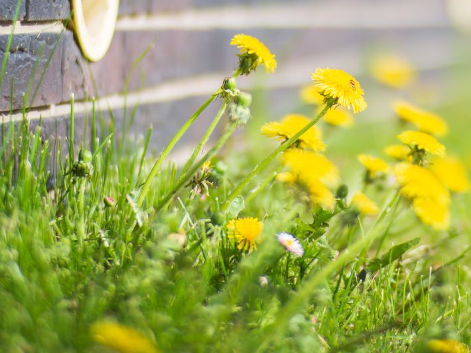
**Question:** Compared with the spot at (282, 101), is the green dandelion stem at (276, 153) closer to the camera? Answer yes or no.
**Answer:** yes

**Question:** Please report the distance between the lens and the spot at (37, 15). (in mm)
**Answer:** approximately 1054 mm

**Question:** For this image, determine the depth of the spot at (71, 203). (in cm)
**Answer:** approximately 100.3 cm

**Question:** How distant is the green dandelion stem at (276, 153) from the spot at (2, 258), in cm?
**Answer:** approximately 21.8 cm

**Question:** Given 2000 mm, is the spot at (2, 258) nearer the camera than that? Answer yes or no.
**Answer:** yes

